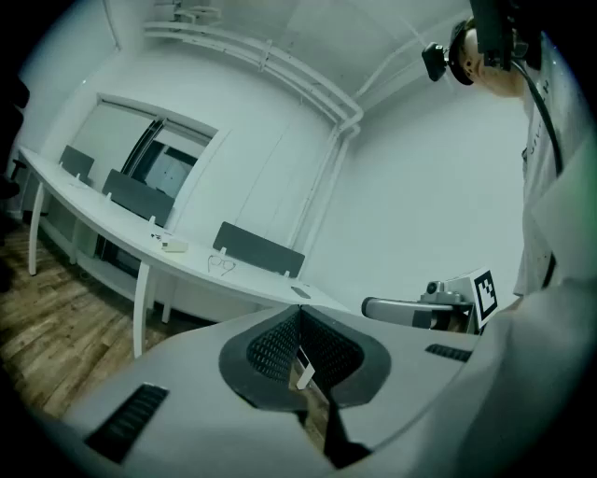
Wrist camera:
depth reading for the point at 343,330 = 0.07 m
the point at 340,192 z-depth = 1.73 m
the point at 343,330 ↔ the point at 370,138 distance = 2.44 m
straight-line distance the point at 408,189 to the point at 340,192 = 0.85 m
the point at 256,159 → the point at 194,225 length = 0.87 m
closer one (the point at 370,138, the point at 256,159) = the point at 256,159
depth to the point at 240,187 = 1.24 m
